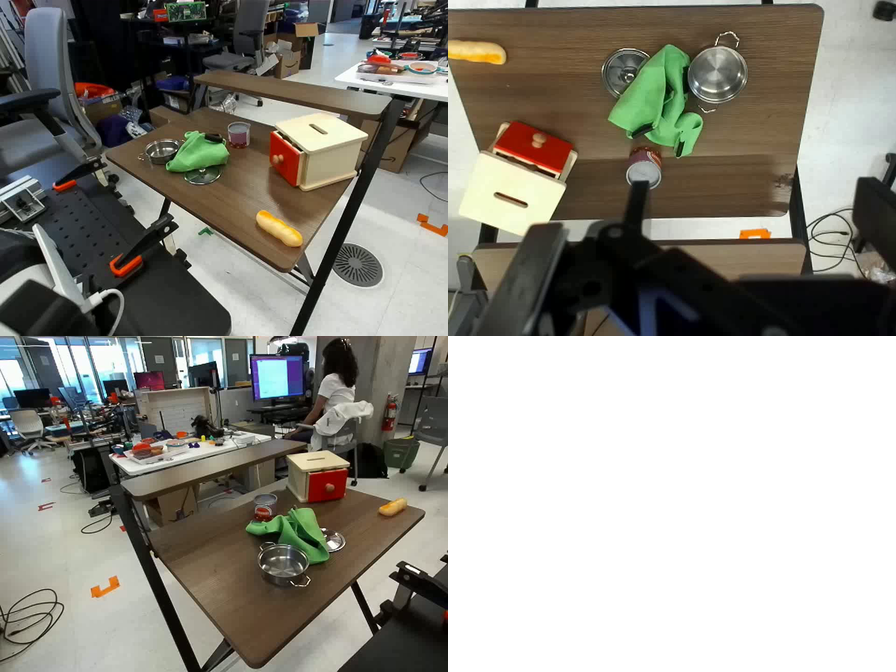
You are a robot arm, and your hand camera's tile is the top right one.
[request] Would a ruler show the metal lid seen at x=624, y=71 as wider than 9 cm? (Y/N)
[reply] N
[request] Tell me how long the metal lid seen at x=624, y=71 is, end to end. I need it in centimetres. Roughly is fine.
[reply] approx. 8 cm
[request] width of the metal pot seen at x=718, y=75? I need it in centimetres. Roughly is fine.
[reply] approx. 10 cm
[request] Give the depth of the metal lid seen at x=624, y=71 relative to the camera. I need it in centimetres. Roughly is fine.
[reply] approx. 65 cm
